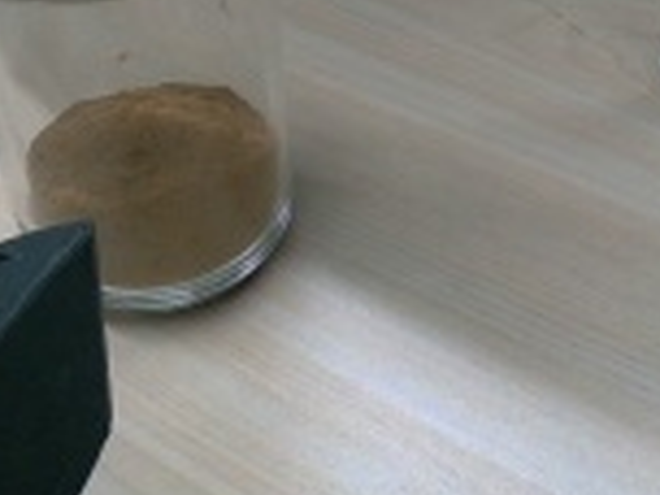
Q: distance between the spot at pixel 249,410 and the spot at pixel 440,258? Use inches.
Approximately 2.5 in.
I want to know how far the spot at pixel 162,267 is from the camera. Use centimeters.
Approximately 21.7 cm.
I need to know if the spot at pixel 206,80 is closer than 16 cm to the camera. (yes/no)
No.
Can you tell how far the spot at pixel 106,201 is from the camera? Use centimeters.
Approximately 20.7 cm.
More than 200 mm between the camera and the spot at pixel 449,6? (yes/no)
Yes.
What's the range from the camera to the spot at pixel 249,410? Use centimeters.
Approximately 20.8 cm.
